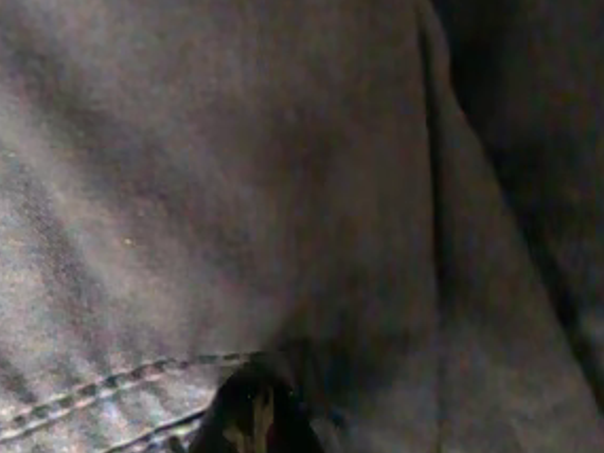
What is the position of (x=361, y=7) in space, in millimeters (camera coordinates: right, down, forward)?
(8, -30, 93)

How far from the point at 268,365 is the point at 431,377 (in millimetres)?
24

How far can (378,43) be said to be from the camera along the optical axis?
94 mm

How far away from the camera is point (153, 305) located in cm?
10.6

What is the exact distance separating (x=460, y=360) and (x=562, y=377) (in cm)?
1.4

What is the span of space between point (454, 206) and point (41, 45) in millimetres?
65

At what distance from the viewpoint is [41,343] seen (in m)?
0.11

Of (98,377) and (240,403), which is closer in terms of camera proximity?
(240,403)

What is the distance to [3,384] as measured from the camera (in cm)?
11.4

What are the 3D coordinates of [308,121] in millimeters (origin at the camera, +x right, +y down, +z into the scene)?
(1, -15, 97)

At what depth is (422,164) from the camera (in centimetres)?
9.7

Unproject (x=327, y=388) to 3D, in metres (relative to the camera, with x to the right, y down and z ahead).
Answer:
(0.004, 0.024, 0.104)

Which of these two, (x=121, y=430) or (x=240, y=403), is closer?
(x=240, y=403)

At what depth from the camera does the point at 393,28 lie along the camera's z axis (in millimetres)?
93

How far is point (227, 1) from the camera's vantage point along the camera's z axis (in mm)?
93

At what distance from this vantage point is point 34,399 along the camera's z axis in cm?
11.3

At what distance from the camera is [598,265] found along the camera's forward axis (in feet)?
0.32

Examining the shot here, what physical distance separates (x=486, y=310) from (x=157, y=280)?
4.8cm

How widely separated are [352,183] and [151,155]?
0.098 ft
